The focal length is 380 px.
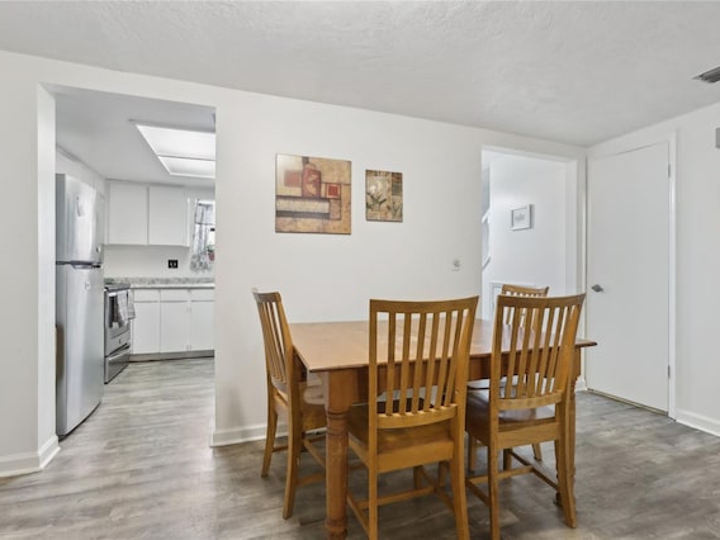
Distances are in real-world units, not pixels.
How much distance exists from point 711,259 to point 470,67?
2217 mm

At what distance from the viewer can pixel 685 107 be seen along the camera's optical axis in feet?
8.80

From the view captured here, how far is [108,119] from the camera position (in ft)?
9.77

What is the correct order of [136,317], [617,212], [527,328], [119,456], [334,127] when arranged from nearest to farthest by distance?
1. [527,328]
2. [119,456]
3. [334,127]
4. [617,212]
5. [136,317]

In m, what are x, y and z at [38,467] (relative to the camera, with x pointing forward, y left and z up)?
(2.15, 1.75, -1.08)

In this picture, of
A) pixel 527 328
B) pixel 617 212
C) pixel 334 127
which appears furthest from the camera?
pixel 617 212

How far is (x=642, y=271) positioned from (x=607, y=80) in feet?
5.38

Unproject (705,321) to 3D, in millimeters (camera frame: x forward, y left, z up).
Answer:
(2683, -2501, -371)

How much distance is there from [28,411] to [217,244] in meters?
1.34

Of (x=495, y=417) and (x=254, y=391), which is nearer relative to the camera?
(x=495, y=417)

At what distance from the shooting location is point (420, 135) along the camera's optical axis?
3.00 meters

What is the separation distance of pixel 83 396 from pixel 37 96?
1961 millimetres

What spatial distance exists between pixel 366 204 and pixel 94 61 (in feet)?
5.97

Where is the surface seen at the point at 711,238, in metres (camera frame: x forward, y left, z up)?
(2.65, -2.52, 0.22)

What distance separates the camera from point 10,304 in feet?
7.02

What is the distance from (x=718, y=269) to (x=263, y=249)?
10.4 feet

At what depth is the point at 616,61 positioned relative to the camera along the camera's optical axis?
2.07 m

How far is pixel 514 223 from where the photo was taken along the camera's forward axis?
420 centimetres

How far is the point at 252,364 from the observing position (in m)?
2.58

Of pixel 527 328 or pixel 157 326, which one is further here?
pixel 157 326

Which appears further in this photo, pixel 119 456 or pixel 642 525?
pixel 119 456

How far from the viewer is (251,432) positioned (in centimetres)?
255

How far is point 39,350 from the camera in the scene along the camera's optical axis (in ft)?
7.22
